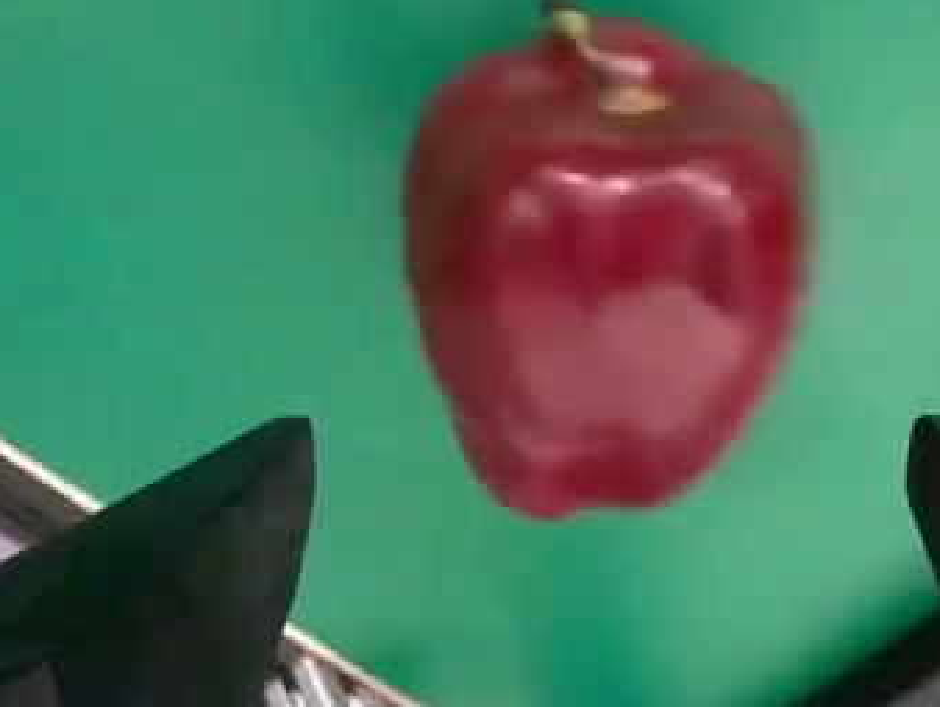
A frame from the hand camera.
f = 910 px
breadth of the red apple ... 64 millimeters
